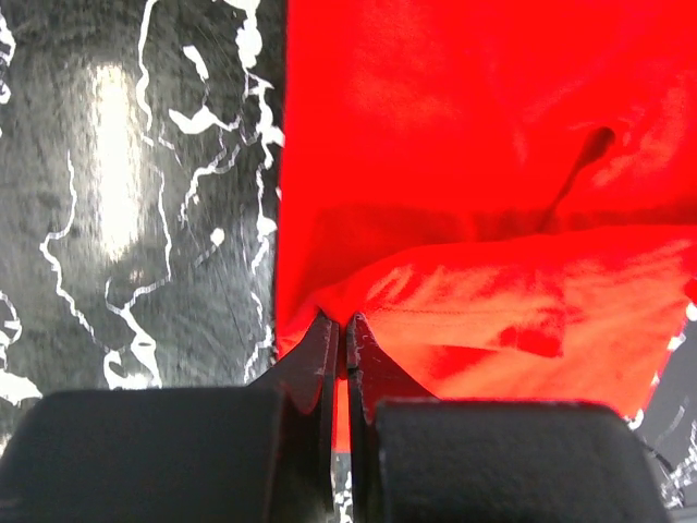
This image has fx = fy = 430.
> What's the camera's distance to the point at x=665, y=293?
It's roughly 22.5cm from the lens.
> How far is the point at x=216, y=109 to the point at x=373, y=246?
About 8.4cm apart.
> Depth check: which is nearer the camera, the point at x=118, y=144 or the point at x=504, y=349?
The point at x=118, y=144 is nearer.
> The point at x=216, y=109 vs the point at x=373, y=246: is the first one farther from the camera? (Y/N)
N
